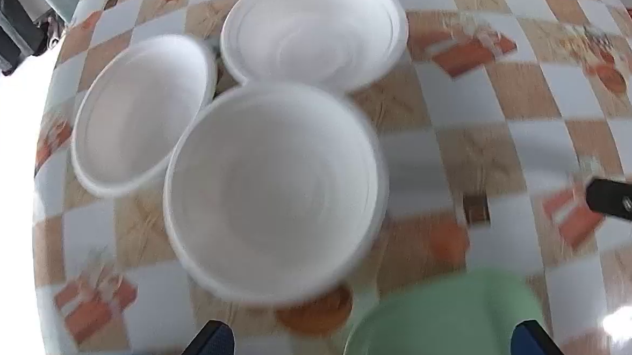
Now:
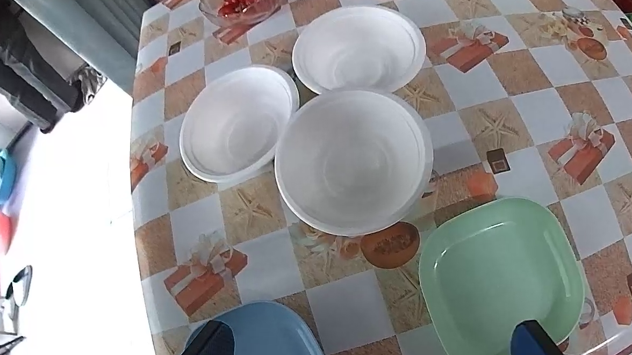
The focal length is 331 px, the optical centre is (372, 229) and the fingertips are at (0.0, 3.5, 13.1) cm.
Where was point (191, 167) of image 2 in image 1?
[78, 164]
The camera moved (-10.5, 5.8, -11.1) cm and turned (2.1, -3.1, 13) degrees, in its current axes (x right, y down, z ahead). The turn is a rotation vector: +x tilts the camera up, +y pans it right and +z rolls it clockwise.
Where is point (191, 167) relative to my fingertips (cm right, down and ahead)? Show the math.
In image 1: (78, 164)
Lens distortion: too large to triangulate
Estimated depth ≈ 26.8 cm
Right of the camera ≈ -16.6 cm
Down from the camera ≈ -5.7 cm
From the fingertips = (right, down, depth) − fingertips = (-16.6, -5.7, 26.8) − (0.0, 3.5, 13.1) = (-16.6, -9.2, 13.7) cm
Between the fingers? no
